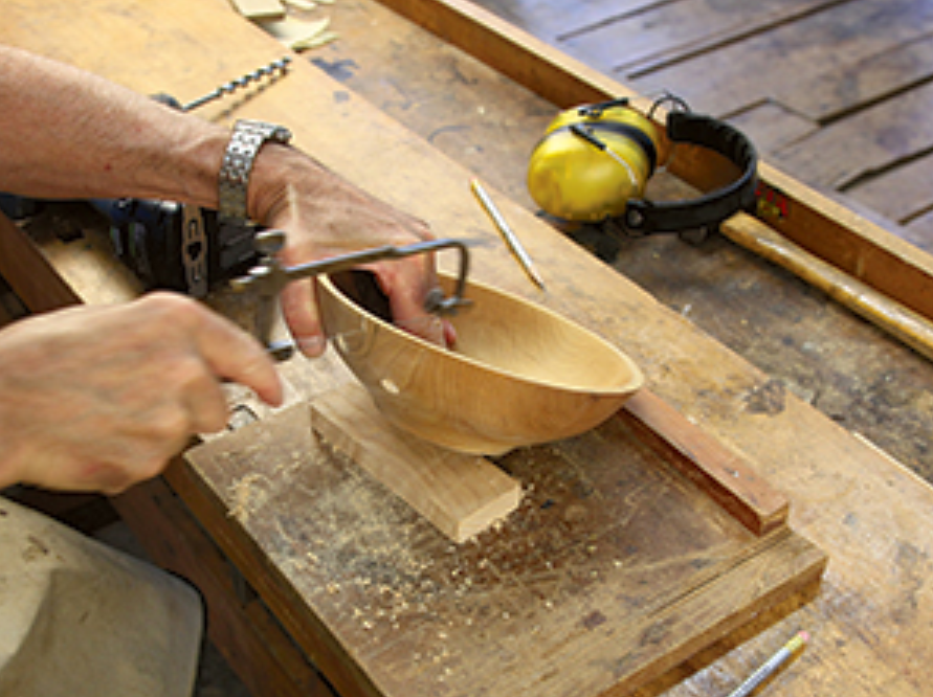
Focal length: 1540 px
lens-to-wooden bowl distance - 79 centimeters.
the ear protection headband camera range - 112 centimeters.
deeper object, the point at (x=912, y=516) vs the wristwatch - The wristwatch.
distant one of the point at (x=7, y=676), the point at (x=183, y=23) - The point at (x=183, y=23).
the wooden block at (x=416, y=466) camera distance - 86 centimeters.
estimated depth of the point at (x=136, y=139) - 106 centimeters.
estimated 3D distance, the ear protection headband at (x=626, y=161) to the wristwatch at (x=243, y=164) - 28 centimeters.
